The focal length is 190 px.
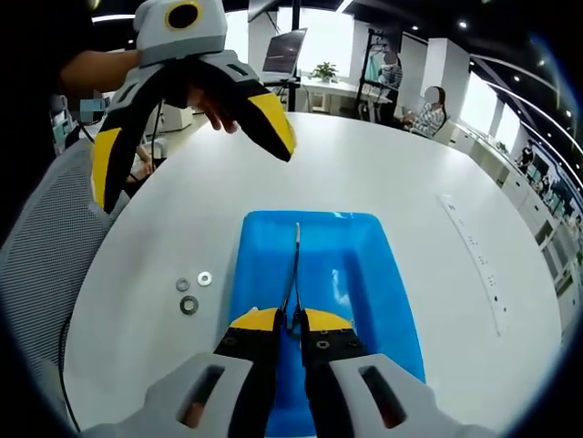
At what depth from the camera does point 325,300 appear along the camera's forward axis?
0.163 meters

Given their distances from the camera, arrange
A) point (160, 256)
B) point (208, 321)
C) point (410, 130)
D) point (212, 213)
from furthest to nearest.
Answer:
1. point (410, 130)
2. point (212, 213)
3. point (160, 256)
4. point (208, 321)

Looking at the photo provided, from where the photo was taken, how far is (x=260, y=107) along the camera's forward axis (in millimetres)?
101

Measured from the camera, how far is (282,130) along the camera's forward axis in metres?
0.108

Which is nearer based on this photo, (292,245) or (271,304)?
(271,304)

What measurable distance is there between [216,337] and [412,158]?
1.815 ft

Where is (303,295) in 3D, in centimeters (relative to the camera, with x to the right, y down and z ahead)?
(1.0, 6.6, 16.7)

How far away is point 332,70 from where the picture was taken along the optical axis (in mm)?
2228

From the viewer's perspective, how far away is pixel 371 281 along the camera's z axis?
161 millimetres

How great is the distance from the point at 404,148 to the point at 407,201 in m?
0.294

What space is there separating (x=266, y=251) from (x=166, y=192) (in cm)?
21.1

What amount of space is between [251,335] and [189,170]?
329 mm

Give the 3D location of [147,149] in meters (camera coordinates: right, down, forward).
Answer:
(-0.783, -0.397, 0.759)

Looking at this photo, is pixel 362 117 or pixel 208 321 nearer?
pixel 208 321

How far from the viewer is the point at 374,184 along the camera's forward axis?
1.008 feet

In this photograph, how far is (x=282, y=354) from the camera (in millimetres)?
127

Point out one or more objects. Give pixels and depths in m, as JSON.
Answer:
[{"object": "thin metal tweezers", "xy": [296, 265], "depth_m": 0.188}]

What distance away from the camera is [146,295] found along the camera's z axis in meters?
0.147
